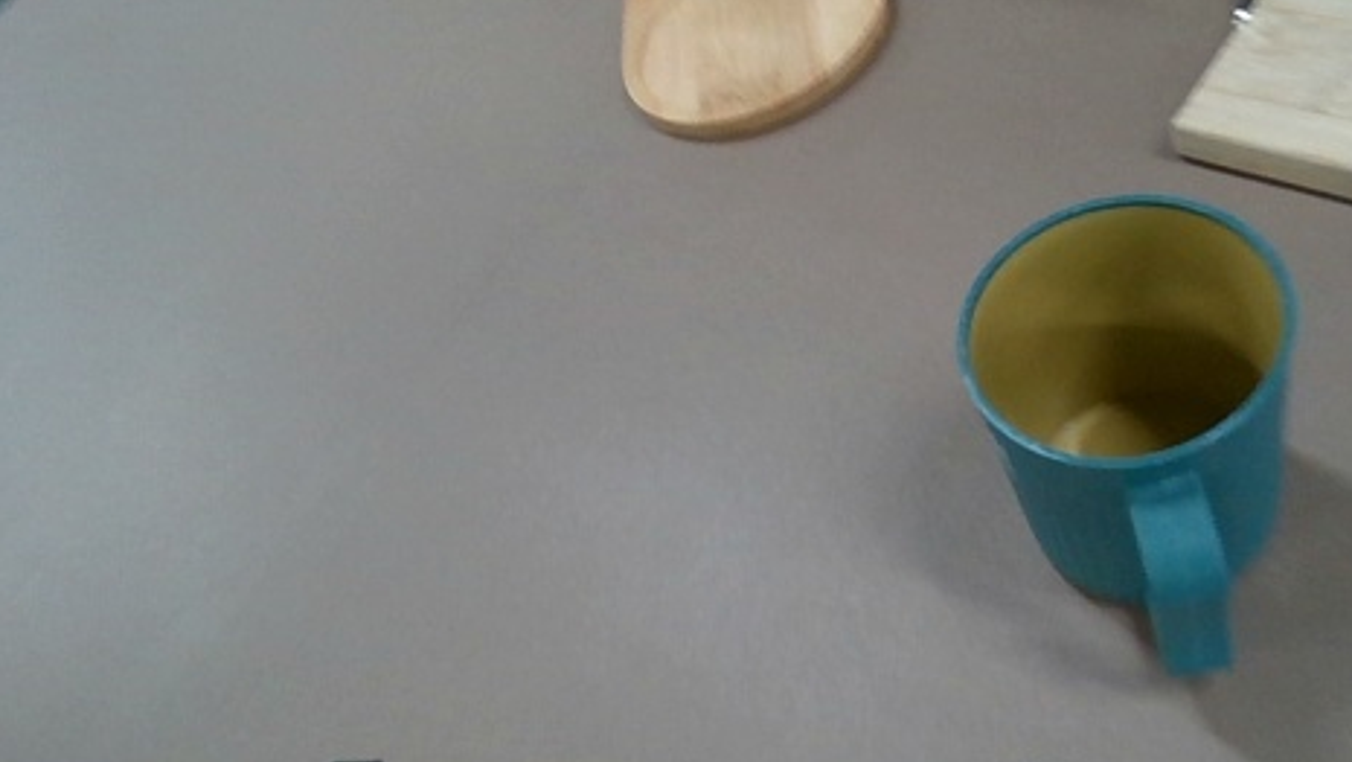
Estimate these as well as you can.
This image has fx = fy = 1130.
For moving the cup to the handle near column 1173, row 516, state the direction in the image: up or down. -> Down.
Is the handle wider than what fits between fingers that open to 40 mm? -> No.
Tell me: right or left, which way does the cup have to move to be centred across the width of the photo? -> Left.
